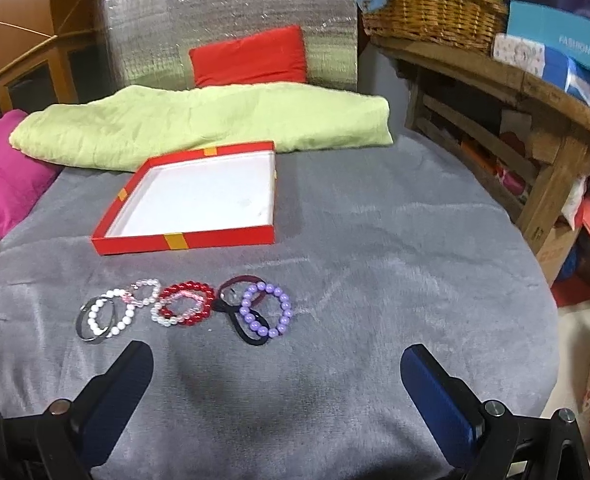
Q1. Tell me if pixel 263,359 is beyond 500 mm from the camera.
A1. No

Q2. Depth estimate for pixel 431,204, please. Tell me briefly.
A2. Looks like 445 mm.

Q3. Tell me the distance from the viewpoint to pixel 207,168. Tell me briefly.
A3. Depth: 533 mm.

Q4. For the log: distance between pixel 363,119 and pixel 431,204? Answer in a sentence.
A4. It's about 233 mm.

